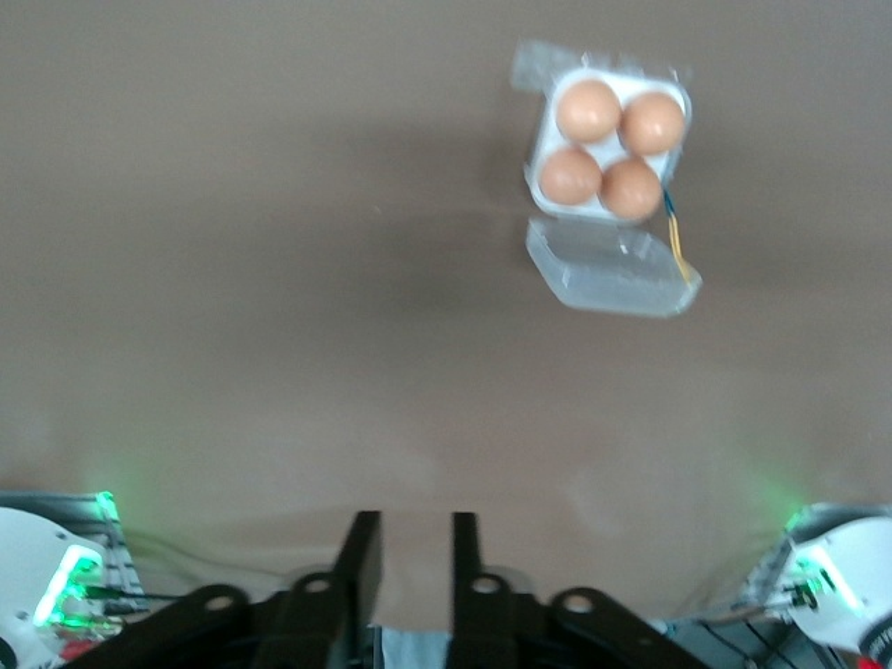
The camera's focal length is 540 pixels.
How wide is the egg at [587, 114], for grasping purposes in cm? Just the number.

4.3

